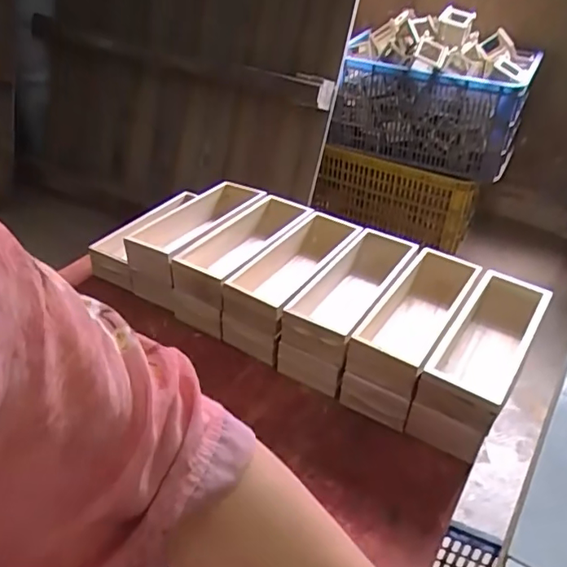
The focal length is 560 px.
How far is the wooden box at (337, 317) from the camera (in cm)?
92.8
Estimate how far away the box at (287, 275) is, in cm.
97.4
